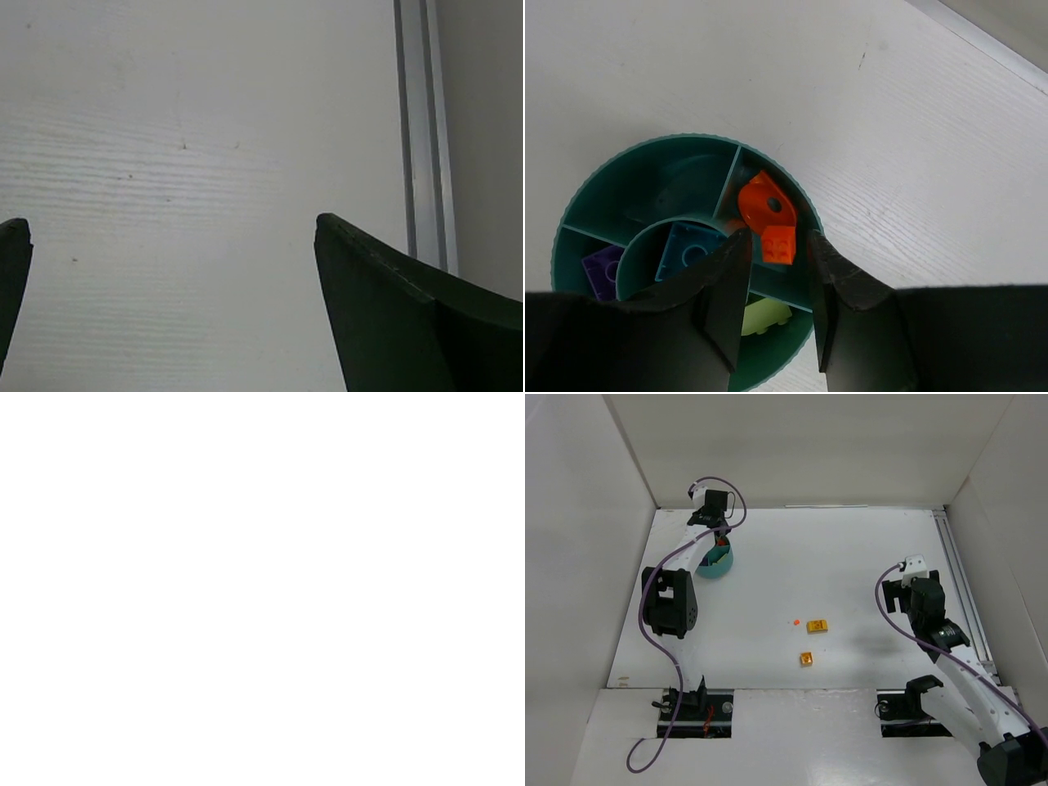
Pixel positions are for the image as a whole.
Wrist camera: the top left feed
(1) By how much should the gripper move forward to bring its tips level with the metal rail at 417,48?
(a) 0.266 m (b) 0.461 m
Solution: a
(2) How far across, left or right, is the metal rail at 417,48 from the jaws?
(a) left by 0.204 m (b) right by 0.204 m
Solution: b
